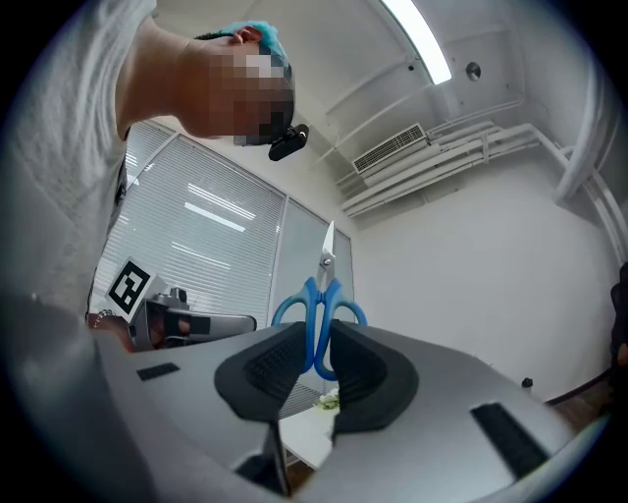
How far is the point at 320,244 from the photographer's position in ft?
4.985

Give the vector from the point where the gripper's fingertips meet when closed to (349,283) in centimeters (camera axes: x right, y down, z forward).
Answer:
(41.5, 34.2, 161.3)

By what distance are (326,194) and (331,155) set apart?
2.206 feet

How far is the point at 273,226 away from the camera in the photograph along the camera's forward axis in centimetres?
117.5

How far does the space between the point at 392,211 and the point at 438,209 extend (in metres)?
0.615

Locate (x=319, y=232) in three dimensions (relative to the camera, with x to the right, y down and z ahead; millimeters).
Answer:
(41, -190, 1563)

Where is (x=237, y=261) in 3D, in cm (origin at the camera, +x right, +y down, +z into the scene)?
(-51.2, 7.6, 91.4)

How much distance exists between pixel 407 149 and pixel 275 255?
67.31 inches

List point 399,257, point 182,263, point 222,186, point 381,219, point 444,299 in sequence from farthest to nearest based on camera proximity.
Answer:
point 381,219, point 399,257, point 444,299, point 222,186, point 182,263

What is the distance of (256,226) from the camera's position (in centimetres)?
107.2

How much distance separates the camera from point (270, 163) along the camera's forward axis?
1326 mm

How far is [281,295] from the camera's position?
3.446 feet

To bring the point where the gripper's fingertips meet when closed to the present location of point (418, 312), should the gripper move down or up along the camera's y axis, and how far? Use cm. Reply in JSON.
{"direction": "down", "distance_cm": 60.2}

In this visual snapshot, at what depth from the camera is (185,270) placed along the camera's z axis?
687 millimetres

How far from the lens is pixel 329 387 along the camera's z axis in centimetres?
109.5

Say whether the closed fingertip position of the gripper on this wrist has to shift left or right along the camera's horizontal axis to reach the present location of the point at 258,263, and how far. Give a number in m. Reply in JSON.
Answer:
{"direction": "left", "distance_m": 0.395}

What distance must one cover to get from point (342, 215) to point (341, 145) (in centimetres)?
96.9

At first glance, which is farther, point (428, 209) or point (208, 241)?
point (428, 209)

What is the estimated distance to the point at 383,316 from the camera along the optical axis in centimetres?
153.8

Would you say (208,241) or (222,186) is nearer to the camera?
(208,241)

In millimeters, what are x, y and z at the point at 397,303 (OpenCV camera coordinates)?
(928, 595, 1499)

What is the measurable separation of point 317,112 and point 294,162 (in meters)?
0.680

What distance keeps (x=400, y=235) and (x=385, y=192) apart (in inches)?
23.06

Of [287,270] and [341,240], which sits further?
[341,240]

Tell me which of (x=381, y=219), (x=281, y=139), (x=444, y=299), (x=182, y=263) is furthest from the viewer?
(x=381, y=219)

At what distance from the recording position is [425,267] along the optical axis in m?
1.418

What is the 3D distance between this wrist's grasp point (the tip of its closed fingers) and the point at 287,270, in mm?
1072
